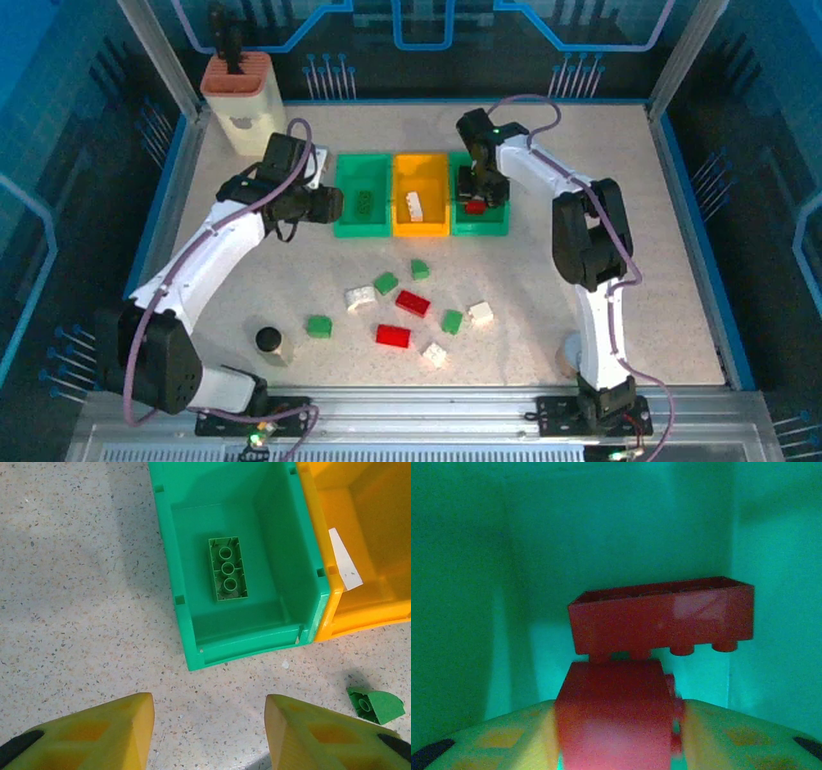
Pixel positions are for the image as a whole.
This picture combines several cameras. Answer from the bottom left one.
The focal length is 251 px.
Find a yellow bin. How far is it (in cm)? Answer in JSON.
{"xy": [379, 526], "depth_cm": 26.6}
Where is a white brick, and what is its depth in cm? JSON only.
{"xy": [344, 565], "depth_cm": 24.5}
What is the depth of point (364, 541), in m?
0.287
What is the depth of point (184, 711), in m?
0.246
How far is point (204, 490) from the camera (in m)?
0.243
